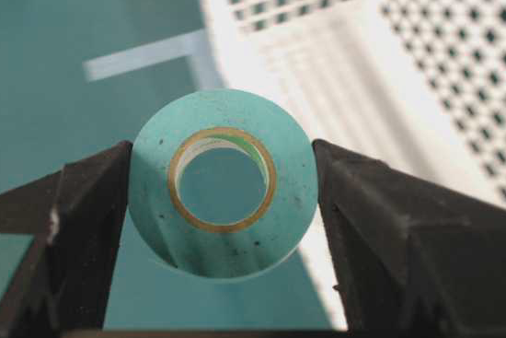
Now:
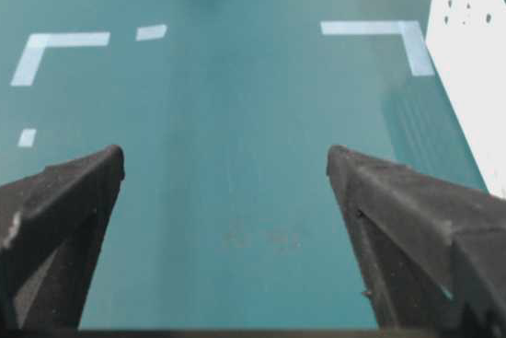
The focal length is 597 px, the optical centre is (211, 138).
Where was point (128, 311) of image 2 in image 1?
out of view
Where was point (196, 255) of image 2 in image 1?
out of view
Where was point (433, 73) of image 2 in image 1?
hidden
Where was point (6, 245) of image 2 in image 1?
on the gripper
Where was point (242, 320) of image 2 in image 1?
out of view
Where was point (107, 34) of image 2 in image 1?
out of view
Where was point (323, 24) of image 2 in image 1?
[89, 64]
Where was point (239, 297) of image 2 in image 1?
out of view
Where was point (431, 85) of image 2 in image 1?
hidden
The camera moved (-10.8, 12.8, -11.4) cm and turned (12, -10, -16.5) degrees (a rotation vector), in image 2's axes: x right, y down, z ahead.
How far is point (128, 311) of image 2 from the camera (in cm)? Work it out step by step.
Match in image 1: out of view, so can't triangulate
Depth by eye ≈ 36.2 cm
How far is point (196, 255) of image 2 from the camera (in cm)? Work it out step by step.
Match in image 1: out of view, so can't triangulate
Depth by eye ≈ 38.6 cm
